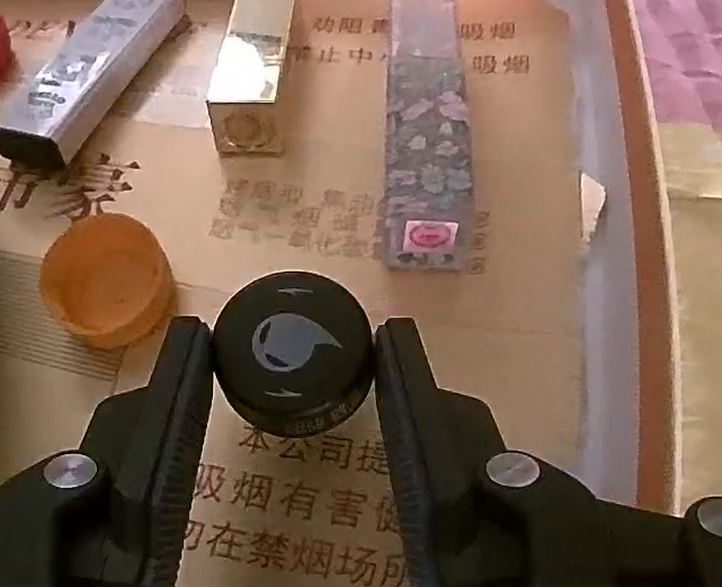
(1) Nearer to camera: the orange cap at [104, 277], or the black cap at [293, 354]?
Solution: black cap
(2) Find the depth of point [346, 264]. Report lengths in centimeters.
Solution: 16.2
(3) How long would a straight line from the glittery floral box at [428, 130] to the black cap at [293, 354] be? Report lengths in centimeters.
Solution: 6.4
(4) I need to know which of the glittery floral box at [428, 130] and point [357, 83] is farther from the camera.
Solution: point [357, 83]
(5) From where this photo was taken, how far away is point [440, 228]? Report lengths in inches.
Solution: 5.8
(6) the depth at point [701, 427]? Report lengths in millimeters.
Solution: 139
